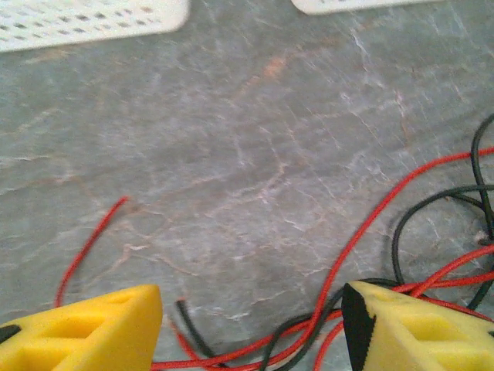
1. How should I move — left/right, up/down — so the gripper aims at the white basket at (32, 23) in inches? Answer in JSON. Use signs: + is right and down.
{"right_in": -5.6, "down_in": -3.2}
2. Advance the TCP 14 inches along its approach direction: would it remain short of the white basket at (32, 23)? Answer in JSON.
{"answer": false}
